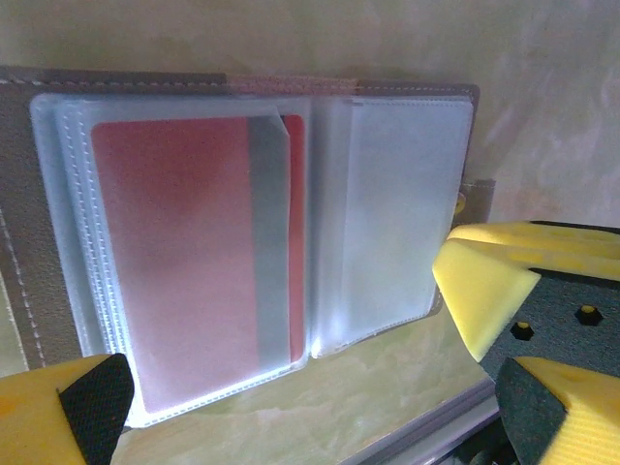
d(the red card at 194,241, the surface at 405,68): 9.5 centimetres
the surface at 405,68 camera depth: 13.5 centimetres
estimated depth of the red card at 194,241: 10.4 centimetres
camera-to-surface at 449,159 distance: 14.5 centimetres
the surface at 137,35 z distance from camera: 9.2 centimetres
